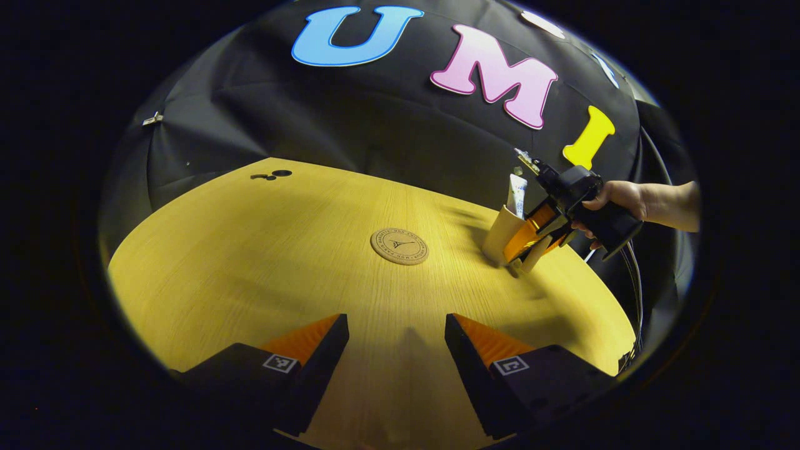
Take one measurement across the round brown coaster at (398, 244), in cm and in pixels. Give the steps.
True span ≈ 8.9 cm
Edge pixels: (371, 237), (426, 255)
Span in pixels = √((426 - 371)² + (255 - 237)²) = 58 px
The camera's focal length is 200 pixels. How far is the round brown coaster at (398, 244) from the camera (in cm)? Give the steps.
Distance from the camera = focal length × true span / span in pixels = 200 × 8.9 / 58 = 30.7 cm
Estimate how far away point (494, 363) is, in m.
0.068
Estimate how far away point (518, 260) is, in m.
0.316
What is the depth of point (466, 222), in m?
0.462
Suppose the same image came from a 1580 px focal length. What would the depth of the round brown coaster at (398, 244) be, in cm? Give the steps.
Distance from the camera = focal length × true span / span in pixels = 1580 × 8.9 / 58 = 242.4 cm
